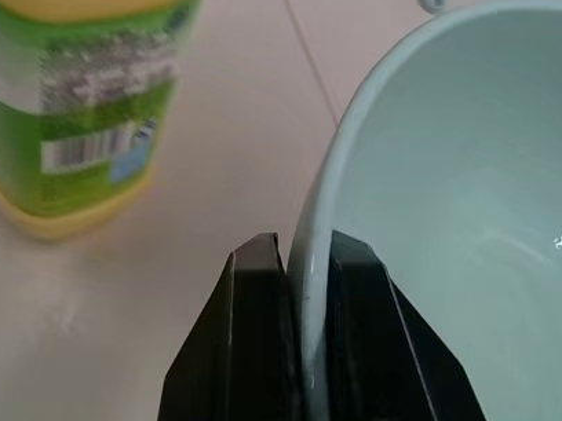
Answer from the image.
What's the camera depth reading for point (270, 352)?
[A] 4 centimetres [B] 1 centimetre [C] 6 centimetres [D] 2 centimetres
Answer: [C]
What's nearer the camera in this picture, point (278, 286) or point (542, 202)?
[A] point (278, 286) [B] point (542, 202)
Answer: [A]
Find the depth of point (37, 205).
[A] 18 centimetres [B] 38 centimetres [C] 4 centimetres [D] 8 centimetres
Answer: [A]
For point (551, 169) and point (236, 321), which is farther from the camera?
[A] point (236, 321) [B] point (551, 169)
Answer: [B]
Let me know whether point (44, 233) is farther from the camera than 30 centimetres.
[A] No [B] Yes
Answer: [A]
